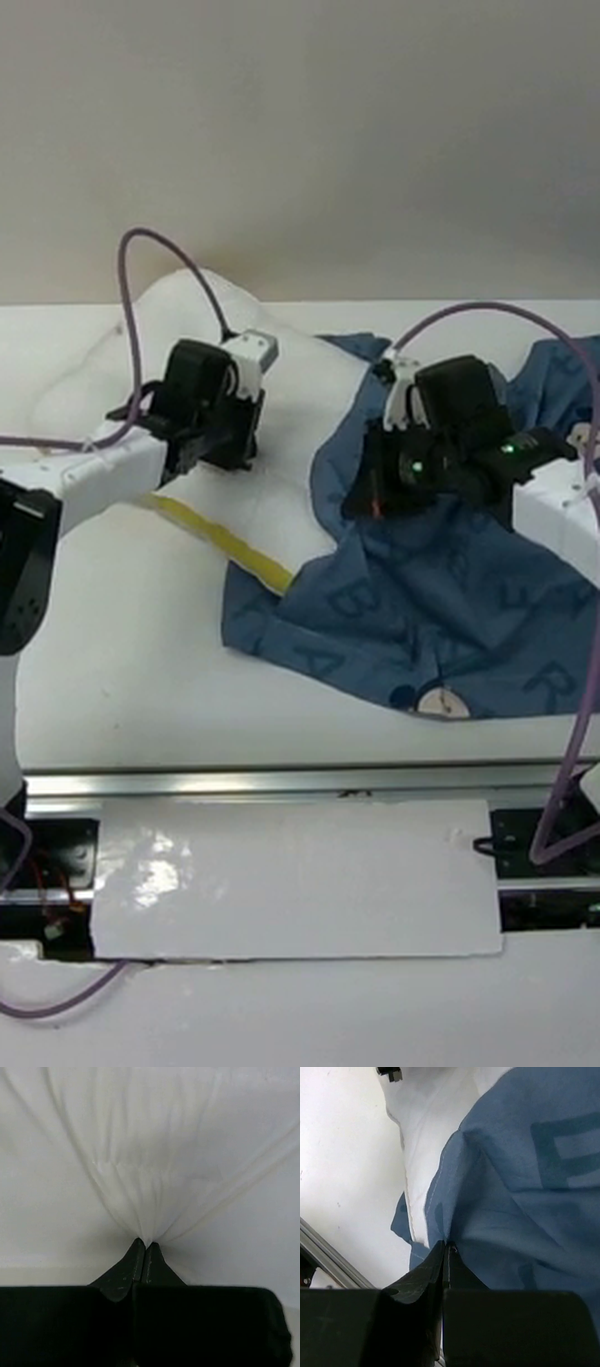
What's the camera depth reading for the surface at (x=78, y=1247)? 17.9 centimeters
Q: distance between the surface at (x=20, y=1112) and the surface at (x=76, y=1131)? 4.3 centimeters
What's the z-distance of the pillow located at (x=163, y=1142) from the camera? 17.0 centimeters
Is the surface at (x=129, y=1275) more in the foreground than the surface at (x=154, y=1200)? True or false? True
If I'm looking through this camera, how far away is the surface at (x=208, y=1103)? 17.2 centimeters
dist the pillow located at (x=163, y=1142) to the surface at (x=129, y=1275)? 10.9 centimeters
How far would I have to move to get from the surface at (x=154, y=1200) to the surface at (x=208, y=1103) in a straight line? 7.9 centimeters
